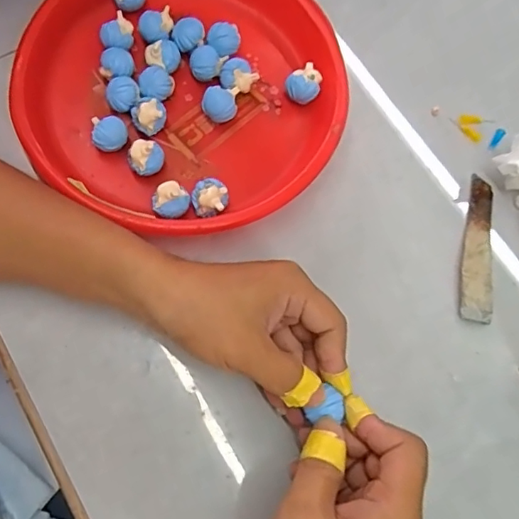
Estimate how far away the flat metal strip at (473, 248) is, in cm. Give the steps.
Edge pixels: (476, 174), (475, 323)
True span ≈ 11.5 cm
Span in pixels = sqrt((476 - 475)^2 + (323 - 174)^2) = 149 px
Focal length ≈ 530 px
Depth = focal length * true span / span in pixels = 530 * 11.5 / 149 = 40.9 cm
